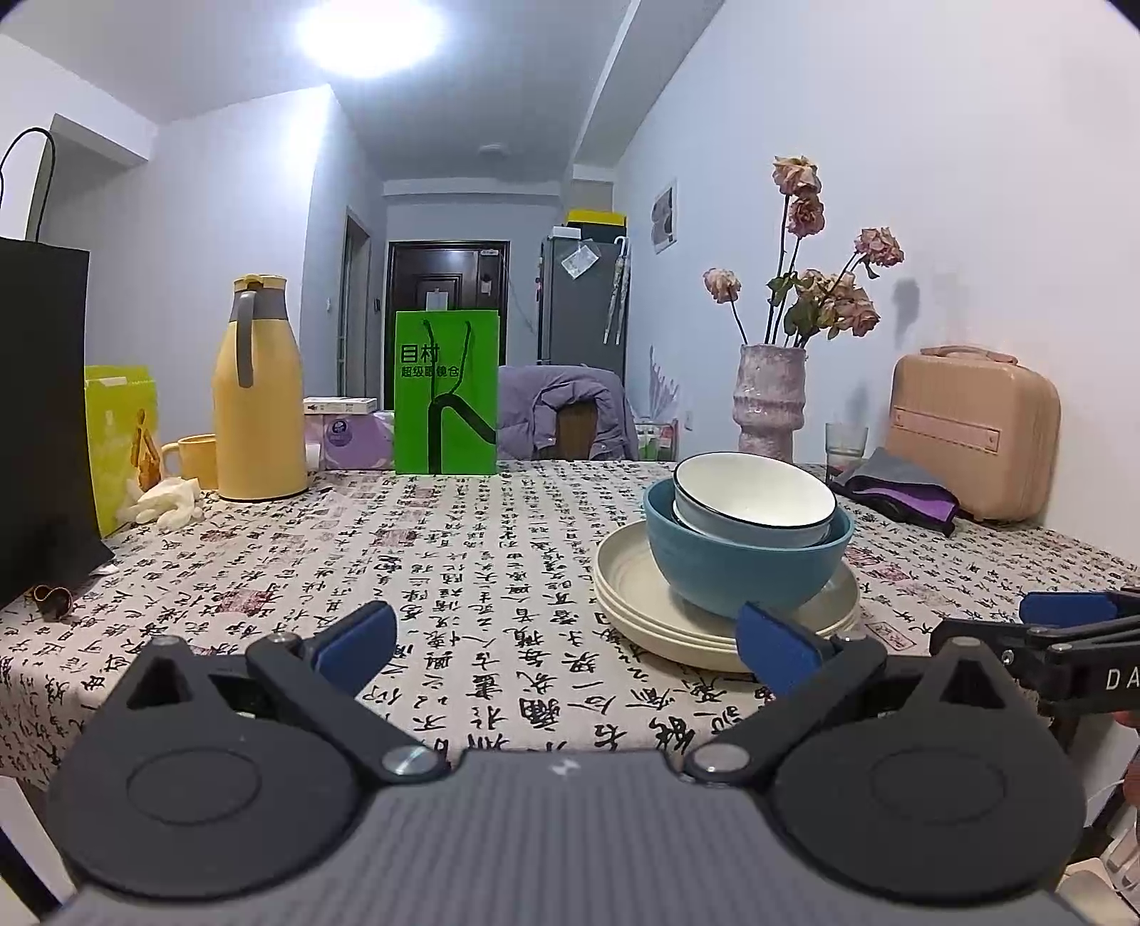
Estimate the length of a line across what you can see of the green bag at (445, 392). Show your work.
Physical span ~ 17.3 cm
Edge pixels: (394, 392), (496, 392)
Apparent span = 496 - 394 = 102 px
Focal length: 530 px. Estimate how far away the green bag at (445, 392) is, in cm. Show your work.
Distance = focal length * physical span / apparent span = 530 * 17.3 / 102 = 89.9 cm
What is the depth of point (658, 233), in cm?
268.1
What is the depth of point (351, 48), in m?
2.10
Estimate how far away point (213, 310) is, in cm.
260.4
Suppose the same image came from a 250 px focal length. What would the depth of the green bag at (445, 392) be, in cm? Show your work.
Distance = focal length * physical span / apparent span = 250 * 17.3 / 102 = 42.4 cm
